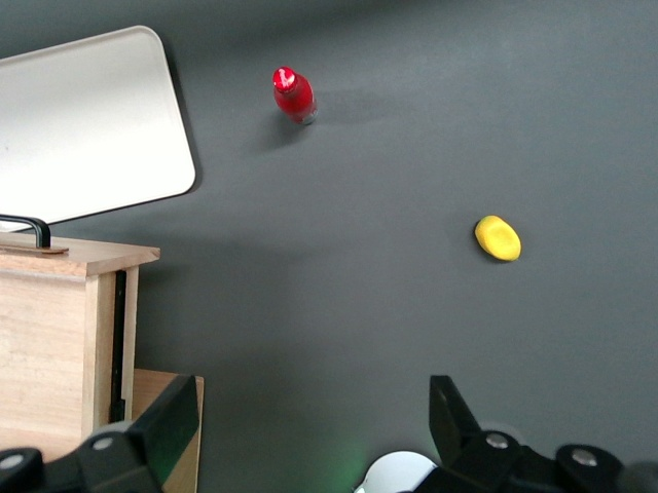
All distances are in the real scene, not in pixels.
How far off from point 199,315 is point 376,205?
0.366 meters

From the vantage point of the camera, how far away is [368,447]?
28.87 inches

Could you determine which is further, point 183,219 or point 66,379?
point 183,219

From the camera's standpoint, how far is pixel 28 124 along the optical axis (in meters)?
0.660

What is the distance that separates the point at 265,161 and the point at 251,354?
1.123ft

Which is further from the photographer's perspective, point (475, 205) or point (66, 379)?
point (475, 205)

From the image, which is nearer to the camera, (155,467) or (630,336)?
(155,467)

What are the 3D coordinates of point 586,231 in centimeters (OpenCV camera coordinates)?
(42.7, -2.6, 66.4)

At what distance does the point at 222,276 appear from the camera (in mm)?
691

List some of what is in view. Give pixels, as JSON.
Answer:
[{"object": "handle", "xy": [27, 228]}]

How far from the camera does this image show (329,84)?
2.100 ft

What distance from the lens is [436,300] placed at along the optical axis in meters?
0.688

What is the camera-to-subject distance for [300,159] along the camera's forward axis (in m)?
0.659

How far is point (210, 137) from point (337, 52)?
24.9 cm

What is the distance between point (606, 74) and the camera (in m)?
0.627

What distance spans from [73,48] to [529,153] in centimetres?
76.6

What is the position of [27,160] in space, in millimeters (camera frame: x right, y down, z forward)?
(-523, -147, 669)

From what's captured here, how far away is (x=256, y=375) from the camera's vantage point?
71.7 centimetres
